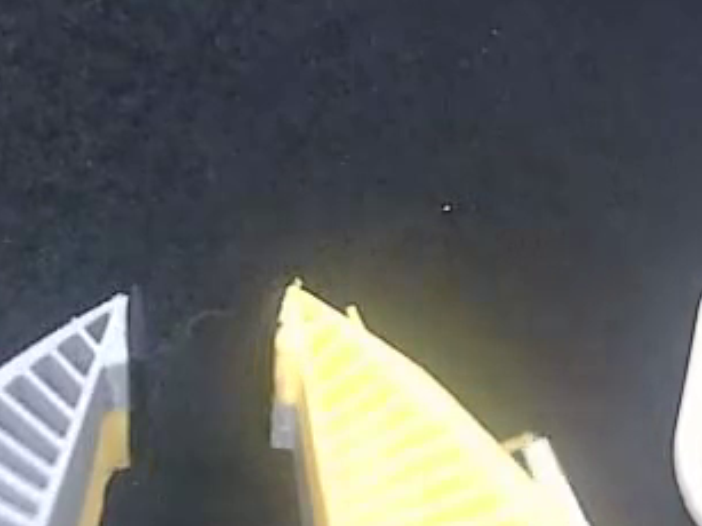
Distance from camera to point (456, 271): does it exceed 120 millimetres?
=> Yes
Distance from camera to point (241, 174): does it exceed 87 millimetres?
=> Yes
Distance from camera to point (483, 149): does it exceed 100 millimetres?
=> Yes
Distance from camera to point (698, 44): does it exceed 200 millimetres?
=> Yes
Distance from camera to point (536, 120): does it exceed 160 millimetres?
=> Yes
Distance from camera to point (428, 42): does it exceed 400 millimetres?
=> No
